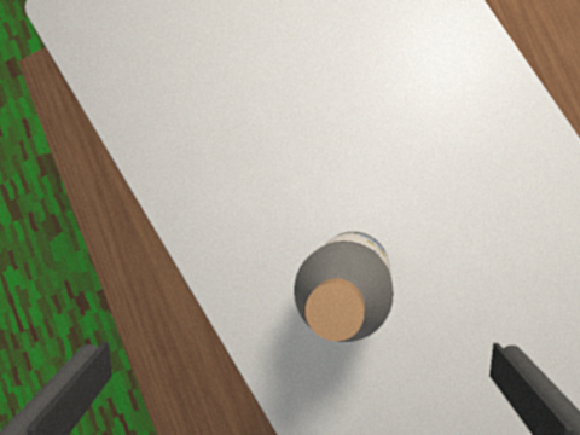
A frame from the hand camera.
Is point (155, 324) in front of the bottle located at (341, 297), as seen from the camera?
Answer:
no
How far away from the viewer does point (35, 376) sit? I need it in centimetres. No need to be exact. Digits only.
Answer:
134
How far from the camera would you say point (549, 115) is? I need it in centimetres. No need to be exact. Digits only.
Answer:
32
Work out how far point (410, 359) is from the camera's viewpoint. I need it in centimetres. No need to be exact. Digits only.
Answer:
35
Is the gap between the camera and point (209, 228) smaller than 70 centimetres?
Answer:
yes
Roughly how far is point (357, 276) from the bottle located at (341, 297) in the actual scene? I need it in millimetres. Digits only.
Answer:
26
